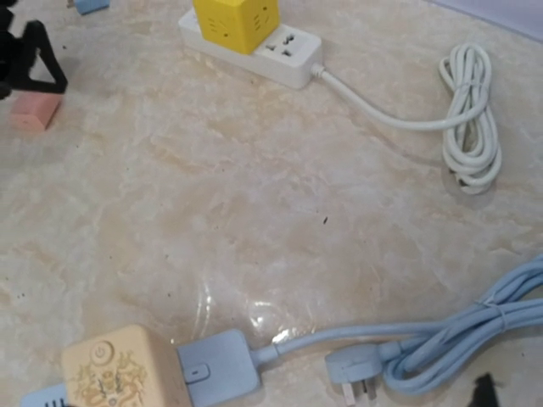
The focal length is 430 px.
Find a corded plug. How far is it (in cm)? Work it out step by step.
Pixel: (357, 364)
Edges: (332, 382), (382, 365)
Apparent size = √((382 - 332)² + (382 - 365)²) = 53 px
Physical size ≈ 3.4 cm
Depth = focal length × physical size / apparent size = 430 × 3.4 / 53 = 27.6 cm
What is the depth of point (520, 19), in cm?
43.9
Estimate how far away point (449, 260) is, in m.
0.317
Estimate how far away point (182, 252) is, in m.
0.346
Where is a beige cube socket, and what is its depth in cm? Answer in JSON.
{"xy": [129, 366], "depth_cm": 22.0}
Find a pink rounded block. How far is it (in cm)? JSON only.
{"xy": [32, 110], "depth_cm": 41.2}
